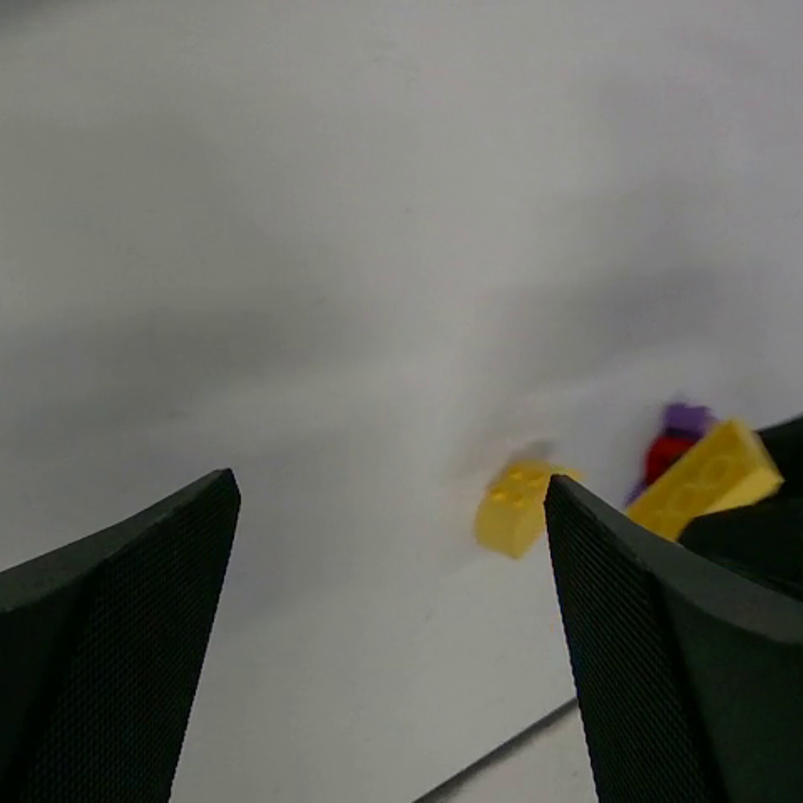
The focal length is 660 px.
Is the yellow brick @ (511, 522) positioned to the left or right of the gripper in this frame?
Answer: It's right for the yellow brick @ (511, 522).
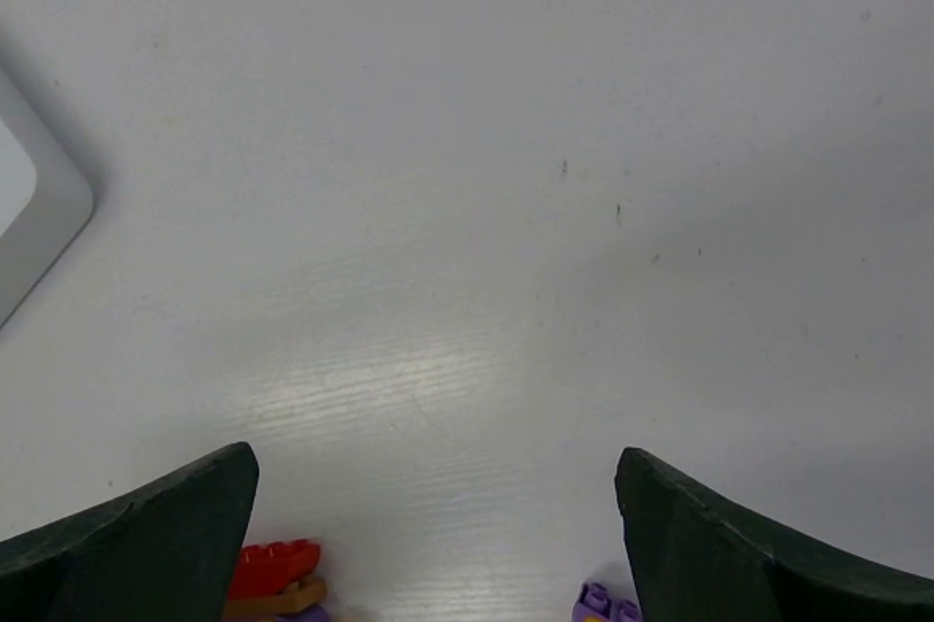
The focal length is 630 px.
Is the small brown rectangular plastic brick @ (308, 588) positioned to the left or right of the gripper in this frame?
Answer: It's left for the small brown rectangular plastic brick @ (308, 588).
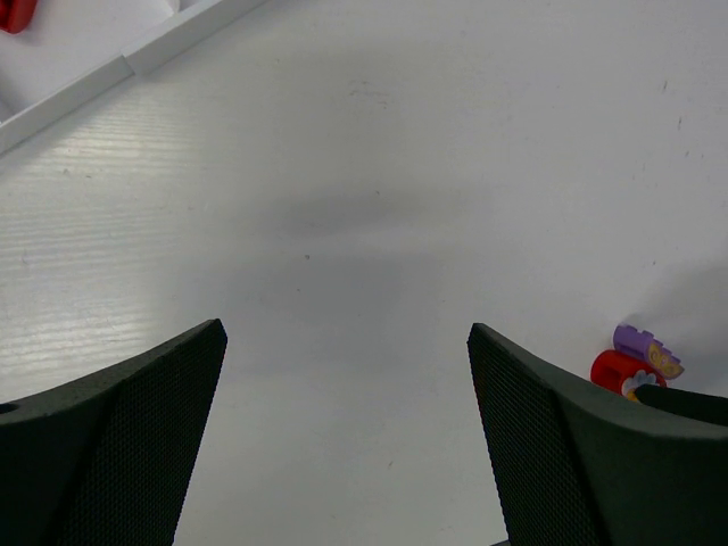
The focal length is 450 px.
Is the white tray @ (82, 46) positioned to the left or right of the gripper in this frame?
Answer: It's left for the white tray @ (82, 46).
